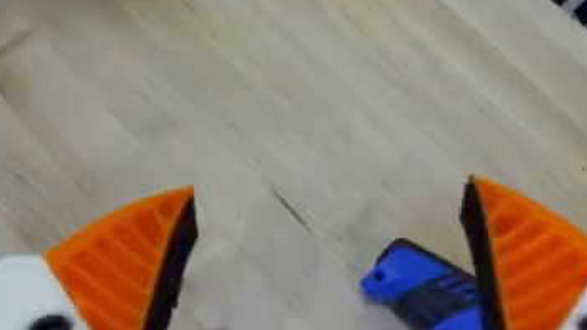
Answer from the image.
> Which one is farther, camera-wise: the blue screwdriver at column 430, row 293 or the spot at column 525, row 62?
spot at column 525, row 62
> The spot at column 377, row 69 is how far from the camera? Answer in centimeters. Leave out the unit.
47
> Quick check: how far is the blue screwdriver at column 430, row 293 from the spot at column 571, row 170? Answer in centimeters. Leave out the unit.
18
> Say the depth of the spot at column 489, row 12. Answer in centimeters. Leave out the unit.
51
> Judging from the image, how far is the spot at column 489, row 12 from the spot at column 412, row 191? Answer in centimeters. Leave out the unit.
19
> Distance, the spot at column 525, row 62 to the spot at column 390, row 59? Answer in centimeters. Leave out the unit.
12
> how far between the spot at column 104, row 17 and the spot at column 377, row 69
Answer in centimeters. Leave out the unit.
20
